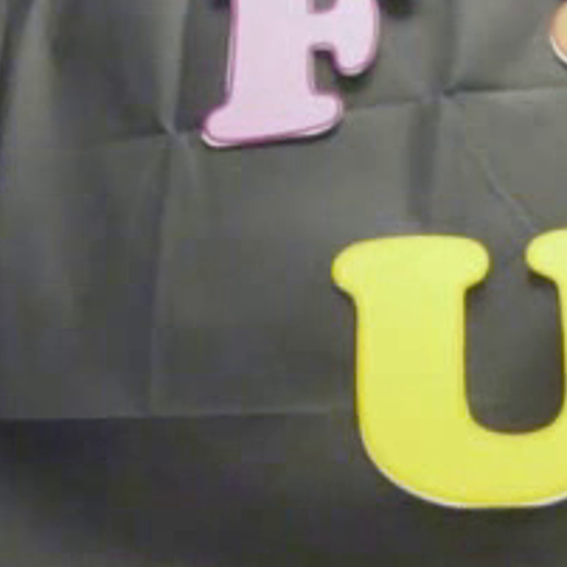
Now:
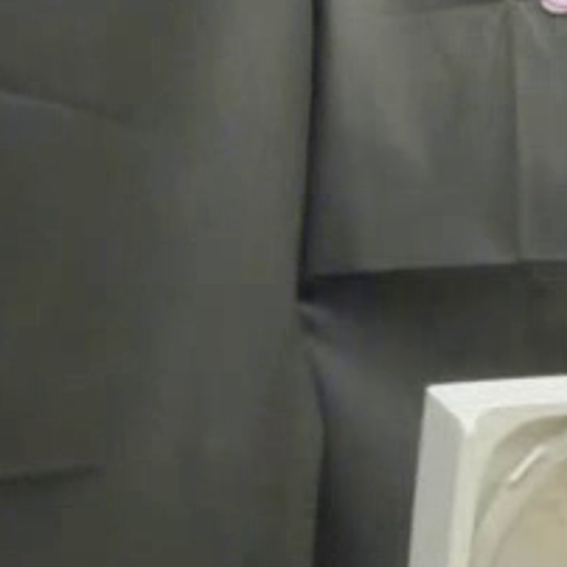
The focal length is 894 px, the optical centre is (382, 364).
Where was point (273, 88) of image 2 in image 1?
out of view
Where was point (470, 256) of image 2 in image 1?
[104, 405]
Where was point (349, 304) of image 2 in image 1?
out of view
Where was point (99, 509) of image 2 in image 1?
out of view
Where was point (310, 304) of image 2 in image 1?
out of view
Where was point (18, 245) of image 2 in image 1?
out of view
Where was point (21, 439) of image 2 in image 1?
out of view
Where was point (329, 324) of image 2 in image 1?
out of view
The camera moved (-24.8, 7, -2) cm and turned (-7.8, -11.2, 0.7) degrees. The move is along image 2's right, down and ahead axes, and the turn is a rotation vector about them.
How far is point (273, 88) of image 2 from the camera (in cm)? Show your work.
Same point in image 1: out of view, so can't triangulate
Depth by eye ≈ 122.5 cm
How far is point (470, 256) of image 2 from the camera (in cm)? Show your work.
Same point in image 1: (104, 405)
Lens distortion: too large to triangulate
Depth by eye ≈ 116.5 cm
